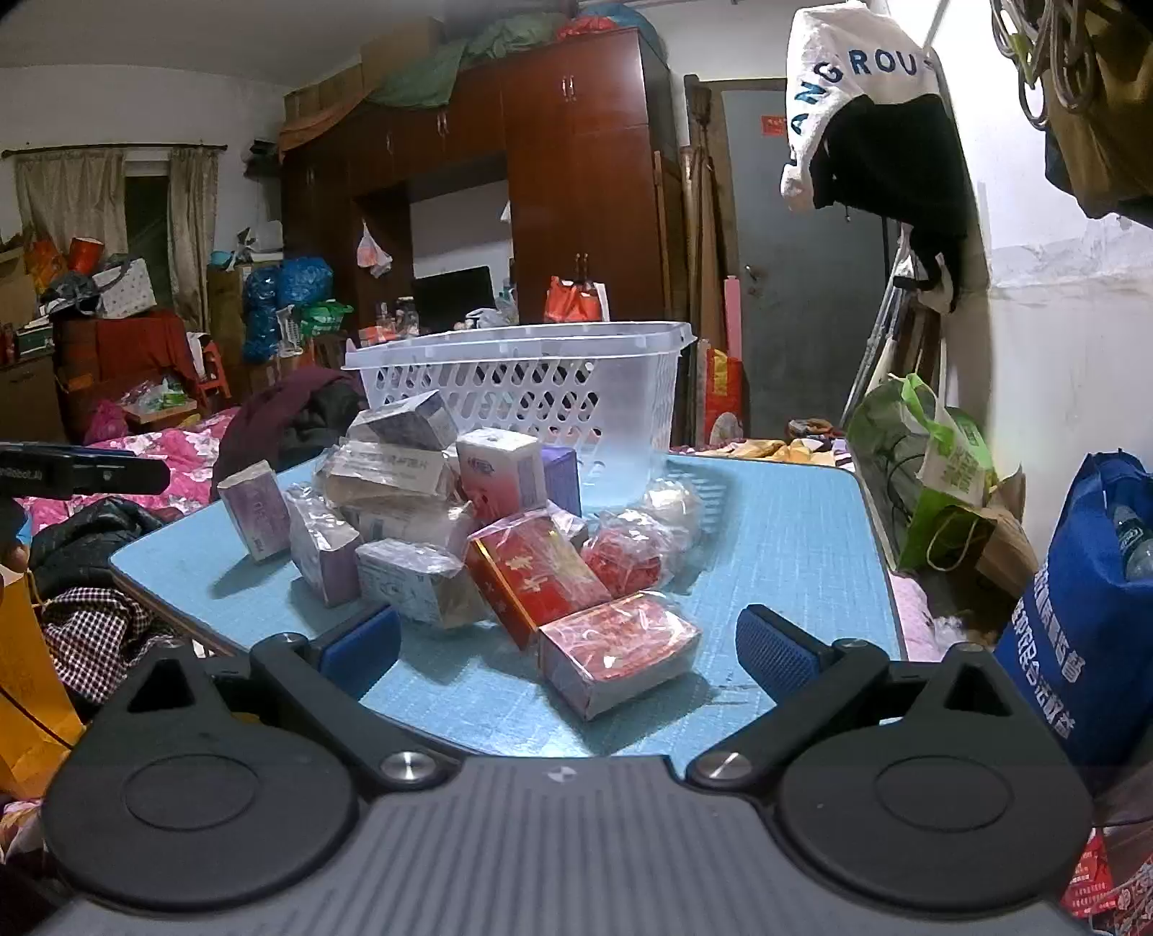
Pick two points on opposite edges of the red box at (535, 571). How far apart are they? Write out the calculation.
Physical span ≈ 4.9 cm
Edge pixels: (488, 600), (573, 548)
Apparent span = √((573 − 488)² + (600 − 548)²) = 100 px
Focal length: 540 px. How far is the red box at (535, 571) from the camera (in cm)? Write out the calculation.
Depth = focal length × physical span / apparent span = 540 × 4.9 / 100 = 26.5 cm
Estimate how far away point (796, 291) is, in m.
2.42
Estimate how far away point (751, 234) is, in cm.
240.1
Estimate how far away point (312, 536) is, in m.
0.28
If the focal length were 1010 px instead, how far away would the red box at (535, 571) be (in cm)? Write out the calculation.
Depth = focal length × physical span / apparent span = 1010 × 4.9 / 100 = 49.5 cm
